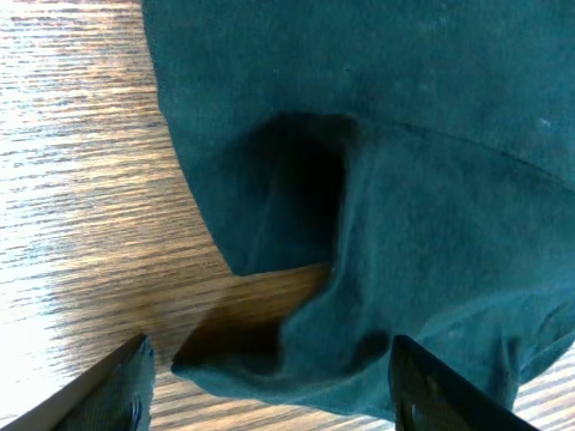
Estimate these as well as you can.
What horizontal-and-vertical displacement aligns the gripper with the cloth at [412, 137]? The move is 0.037 m right and 0.046 m up.
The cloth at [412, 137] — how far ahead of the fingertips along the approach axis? It's 0.029 m.
